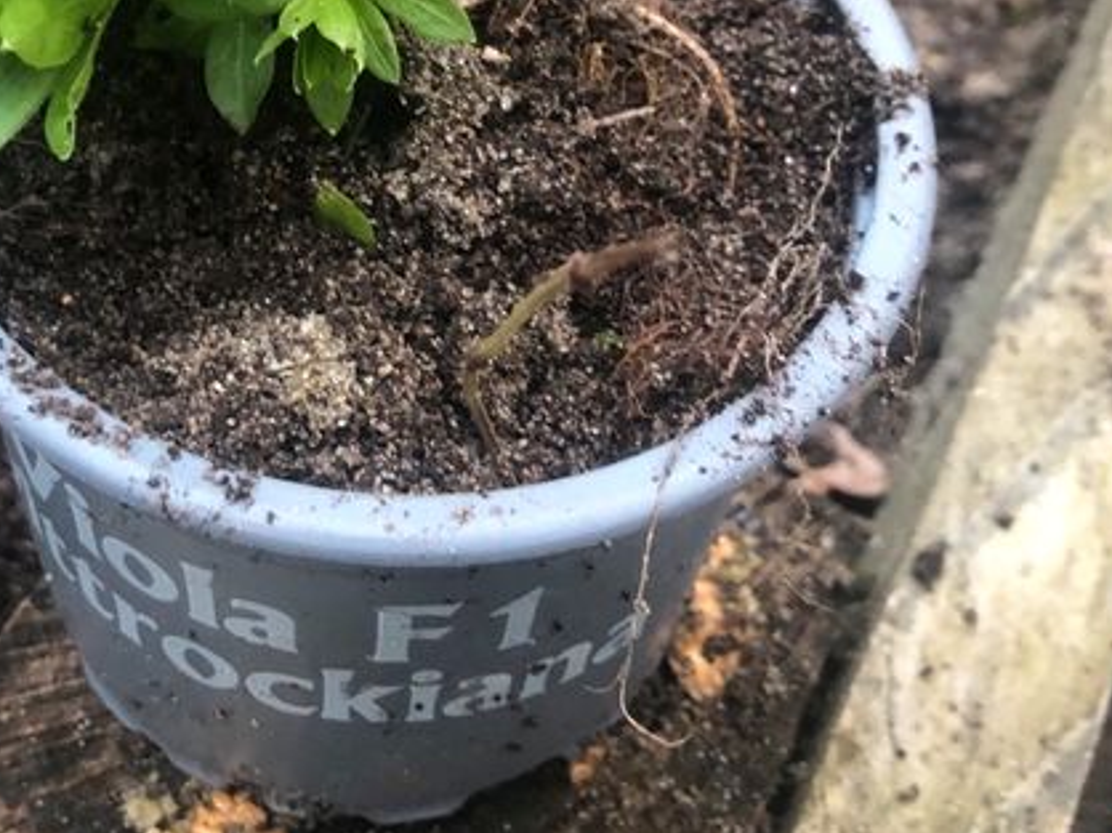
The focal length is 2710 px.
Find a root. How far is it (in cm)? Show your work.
Location: (544, 299)
Edge pixels: (461, 392), (669, 227)
Size in pixels = sqrt((669 - 461)**2 + (392 - 227)**2) = 265 px
Real size ~ 2.7 cm
Depth = focal length * real size / size in pixels = 2710 * 2.7 / 265 = 27.6 cm
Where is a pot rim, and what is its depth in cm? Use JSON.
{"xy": [453, 514], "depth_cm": 26.4}
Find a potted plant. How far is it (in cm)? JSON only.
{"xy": [339, 83], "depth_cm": 27.5}
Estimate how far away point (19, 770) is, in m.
0.331
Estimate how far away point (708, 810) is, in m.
0.330
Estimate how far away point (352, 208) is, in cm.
28.2
